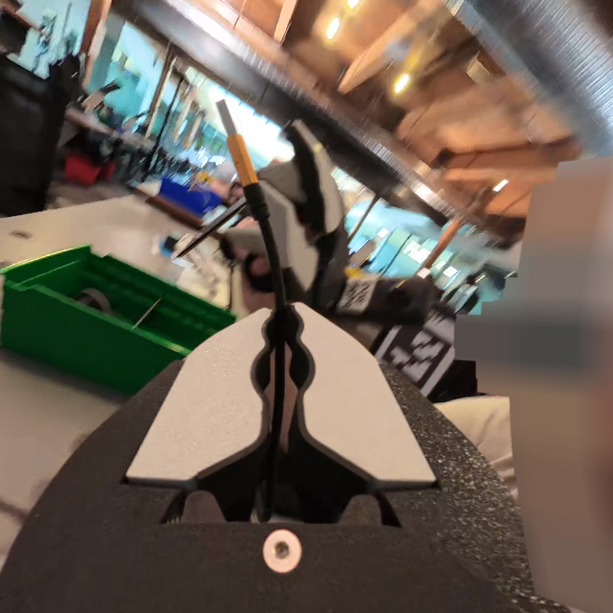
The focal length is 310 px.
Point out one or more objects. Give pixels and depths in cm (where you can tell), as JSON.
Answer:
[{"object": "green bin", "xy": [89, 321], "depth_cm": 35.1}, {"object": "orange-collared USB-A plug", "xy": [241, 159], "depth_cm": 12.0}, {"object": "thin black USB cable", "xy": [273, 264]}]

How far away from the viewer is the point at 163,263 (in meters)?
1.04

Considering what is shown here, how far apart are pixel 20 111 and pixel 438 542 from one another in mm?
1721

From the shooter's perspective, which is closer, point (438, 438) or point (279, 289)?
point (438, 438)

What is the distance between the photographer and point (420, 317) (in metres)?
0.25

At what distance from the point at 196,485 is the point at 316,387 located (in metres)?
0.04

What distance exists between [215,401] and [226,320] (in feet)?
1.75

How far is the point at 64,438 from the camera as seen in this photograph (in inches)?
11.91

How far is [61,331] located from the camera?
35.3 centimetres

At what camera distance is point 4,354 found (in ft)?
1.15

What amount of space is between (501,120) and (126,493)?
5.86 m

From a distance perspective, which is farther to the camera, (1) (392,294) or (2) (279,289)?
(1) (392,294)

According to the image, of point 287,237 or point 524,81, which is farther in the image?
point 524,81

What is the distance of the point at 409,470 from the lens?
0.07m

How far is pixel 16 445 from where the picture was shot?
0.27 metres

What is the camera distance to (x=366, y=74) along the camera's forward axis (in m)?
4.70

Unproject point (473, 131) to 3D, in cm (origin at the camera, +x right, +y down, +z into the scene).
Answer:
(258.1, -266.8, 534.6)

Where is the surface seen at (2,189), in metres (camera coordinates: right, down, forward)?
(-1.170, -0.442, 1.169)
